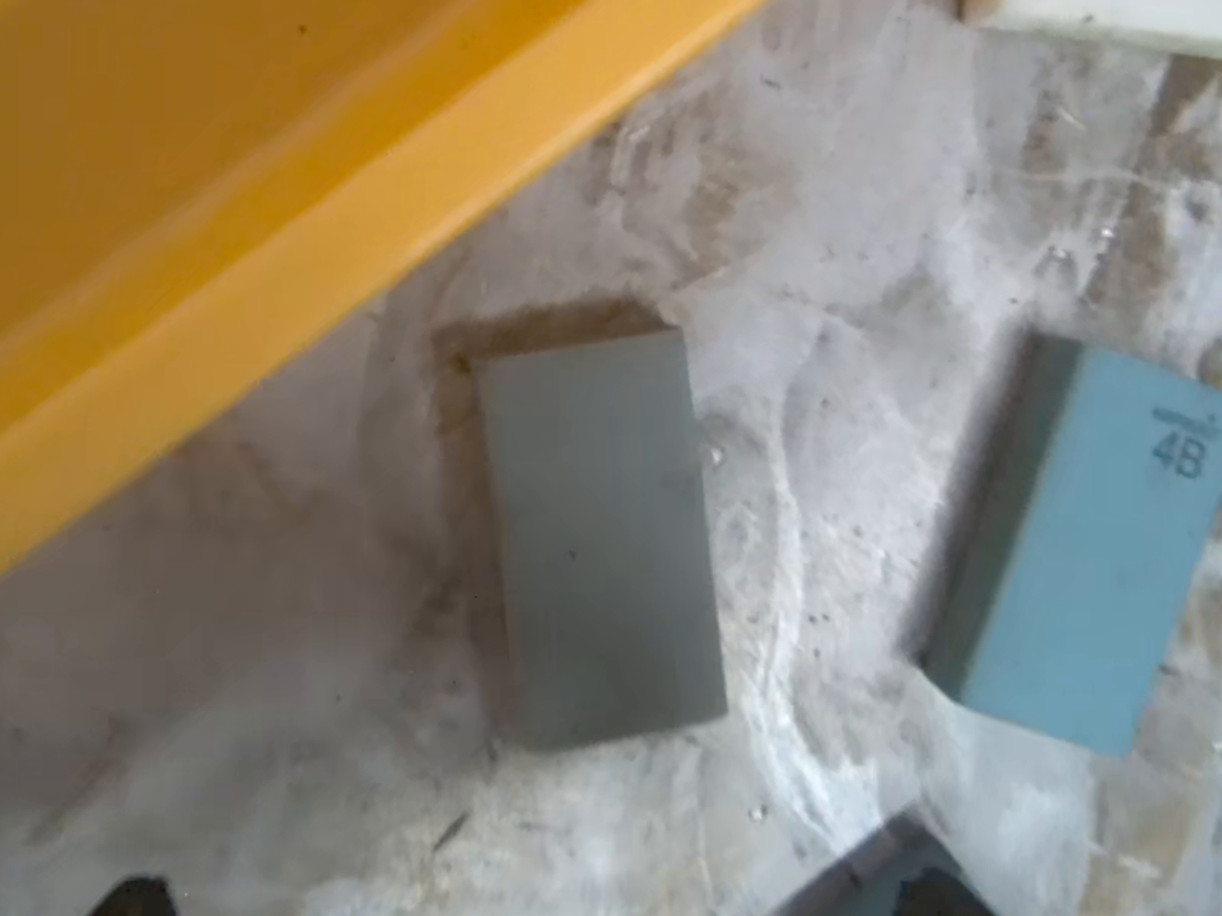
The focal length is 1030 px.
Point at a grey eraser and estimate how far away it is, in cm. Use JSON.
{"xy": [598, 532], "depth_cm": 11.8}
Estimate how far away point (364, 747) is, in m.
0.13
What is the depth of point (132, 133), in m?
0.11
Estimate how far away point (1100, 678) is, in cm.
12.6
